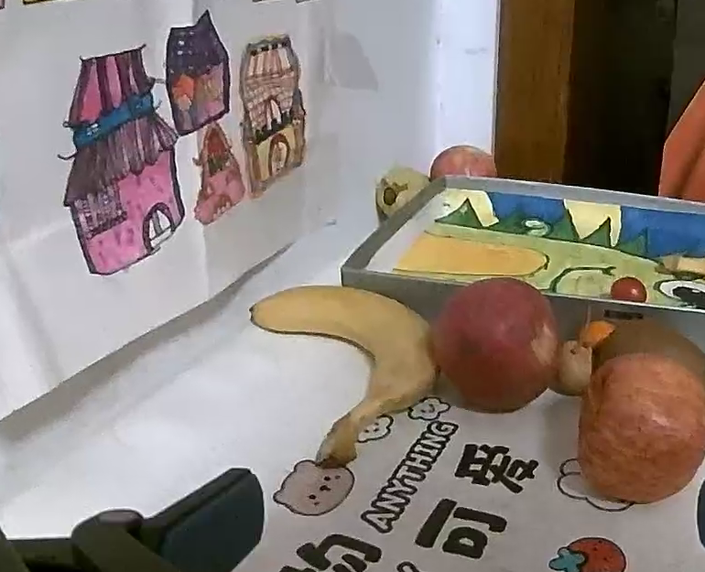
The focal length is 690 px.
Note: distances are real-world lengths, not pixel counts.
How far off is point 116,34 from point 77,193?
82mm

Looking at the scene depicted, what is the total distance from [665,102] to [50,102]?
0.776 meters

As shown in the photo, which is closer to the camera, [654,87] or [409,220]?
[409,220]

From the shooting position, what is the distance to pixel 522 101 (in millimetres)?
686

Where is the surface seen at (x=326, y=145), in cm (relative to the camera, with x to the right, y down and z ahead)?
(-2.2, -11.1, 52.9)

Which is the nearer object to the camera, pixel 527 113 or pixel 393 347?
pixel 393 347

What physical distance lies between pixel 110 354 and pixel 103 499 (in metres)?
0.089

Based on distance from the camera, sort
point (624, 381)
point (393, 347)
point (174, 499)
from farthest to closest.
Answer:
point (393, 347) → point (174, 499) → point (624, 381)

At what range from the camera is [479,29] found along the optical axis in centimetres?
68.2

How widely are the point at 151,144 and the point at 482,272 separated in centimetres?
27.4

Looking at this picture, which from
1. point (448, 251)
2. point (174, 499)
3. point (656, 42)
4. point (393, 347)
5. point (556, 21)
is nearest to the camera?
point (174, 499)

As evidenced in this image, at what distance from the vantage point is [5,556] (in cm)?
8.0

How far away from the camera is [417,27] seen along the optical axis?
2.127 feet

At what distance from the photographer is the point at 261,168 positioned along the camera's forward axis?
0.447m

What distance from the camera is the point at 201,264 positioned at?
0.401 meters

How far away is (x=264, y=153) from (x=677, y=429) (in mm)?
310

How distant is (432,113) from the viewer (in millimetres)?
718

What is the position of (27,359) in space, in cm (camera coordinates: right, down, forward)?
(-15.5, 3.2, 29.3)

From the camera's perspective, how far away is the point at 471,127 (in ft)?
2.376

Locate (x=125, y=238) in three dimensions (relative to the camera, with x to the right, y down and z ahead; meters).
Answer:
(-0.122, -0.026, 0.350)

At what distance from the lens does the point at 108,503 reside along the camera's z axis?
11.52 inches

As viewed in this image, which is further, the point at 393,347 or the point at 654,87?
the point at 654,87

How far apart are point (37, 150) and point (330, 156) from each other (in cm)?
28.5
